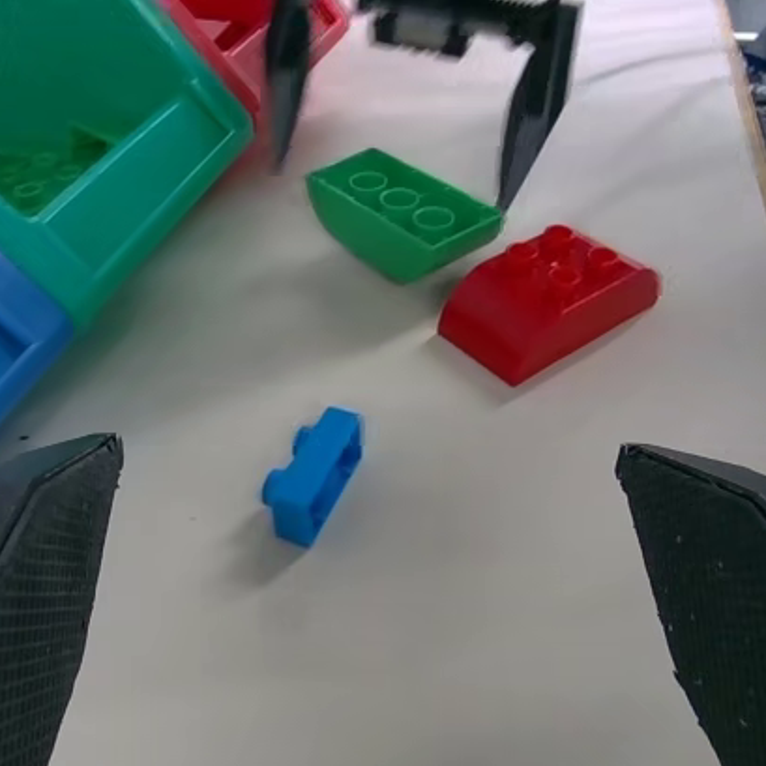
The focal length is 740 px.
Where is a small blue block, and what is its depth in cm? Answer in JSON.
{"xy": [302, 491], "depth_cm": 16.5}
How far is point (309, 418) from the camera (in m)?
0.204
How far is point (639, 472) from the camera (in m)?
0.099
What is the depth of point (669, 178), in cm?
28.5
